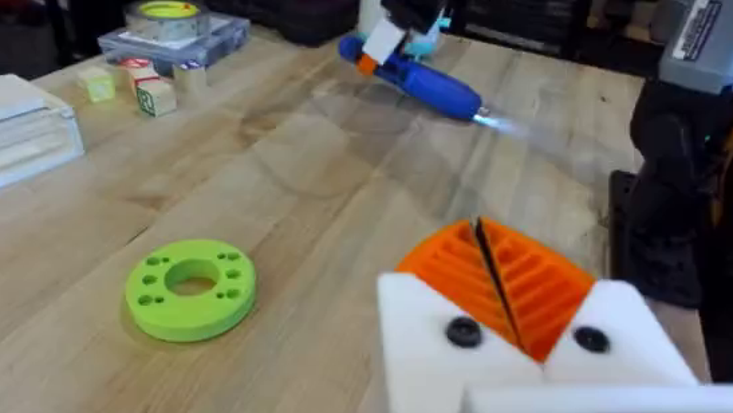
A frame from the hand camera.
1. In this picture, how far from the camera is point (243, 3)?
~82.8 cm
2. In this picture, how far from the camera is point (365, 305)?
~37.4 cm
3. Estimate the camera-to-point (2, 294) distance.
~34.2 cm
